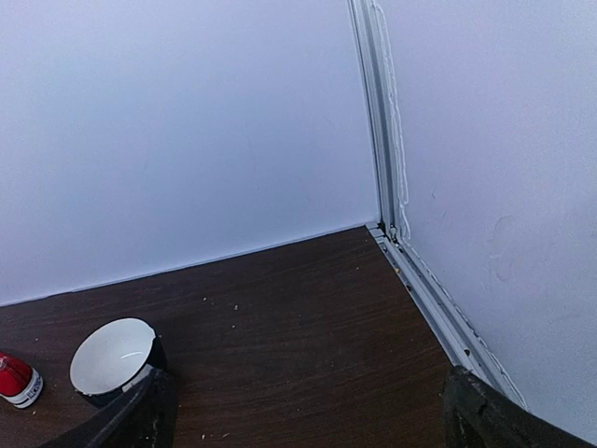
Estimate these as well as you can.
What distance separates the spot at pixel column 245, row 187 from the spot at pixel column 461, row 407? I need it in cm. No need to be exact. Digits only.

46

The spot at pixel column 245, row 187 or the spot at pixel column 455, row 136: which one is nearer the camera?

spot at pixel column 455, row 136

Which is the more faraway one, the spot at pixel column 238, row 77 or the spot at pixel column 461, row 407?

spot at pixel column 238, row 77

